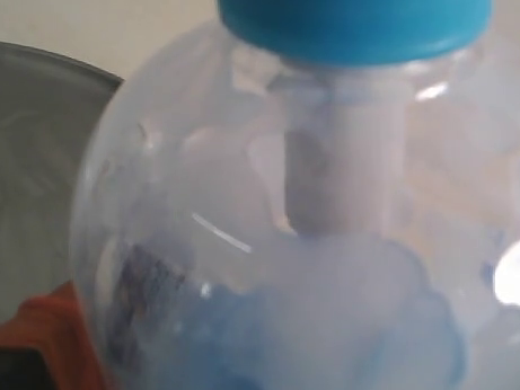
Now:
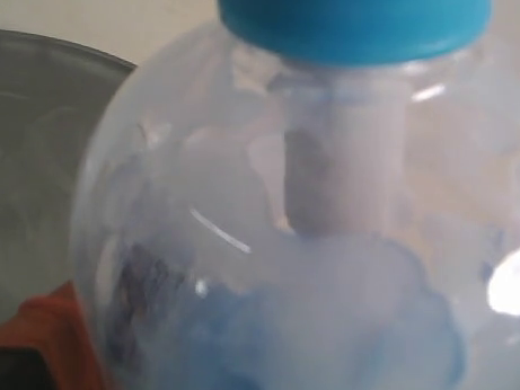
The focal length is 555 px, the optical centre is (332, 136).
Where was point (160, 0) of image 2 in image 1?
[121, 2]
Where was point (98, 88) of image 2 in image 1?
[57, 86]
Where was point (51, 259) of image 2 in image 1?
[10, 250]
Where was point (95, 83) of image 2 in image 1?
[54, 81]
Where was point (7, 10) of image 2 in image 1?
out of view
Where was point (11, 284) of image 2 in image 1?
out of view
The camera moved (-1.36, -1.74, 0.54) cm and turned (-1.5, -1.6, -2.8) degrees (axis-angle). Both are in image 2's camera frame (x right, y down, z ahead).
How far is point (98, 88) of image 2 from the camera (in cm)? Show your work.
Same point in image 1: (57, 86)
Lens distortion: small
Corrected for the turn = (57, 86) rotated by (1.5, 1.6, 2.8) degrees = (78, 59)
Parallax in y = 59 - 88 = -29 px
Pixels from centre = 59 - 136 = -77 px
Depth = (focal length * move down - pixels from centre * move ahead) / parallax = (555 * (-1.74) - (-77) * 0.54) / (-29) = (-965.7 - (-41.58)) / (-29) = -924.12 / (-29) = 31.9 cm
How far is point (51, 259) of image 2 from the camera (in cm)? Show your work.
Same point in image 1: (10, 250)
Lens distortion: small
Corrected for the turn = (10, 250) rotated by (1.5, 1.6, 2.8) degrees = (27, 218)
Parallax in y = 218 - 259 = -41 px
Pixels from centre = 218 - 136 = 82 px
Depth = (focal length * move down - pixels from centre * move ahead) / parallax = (555 * (-1.74) - 82 * 0.54) / (-41) = (-965.7 - 44.28) / (-41) = -1009.98 / (-41) = 24.6 cm
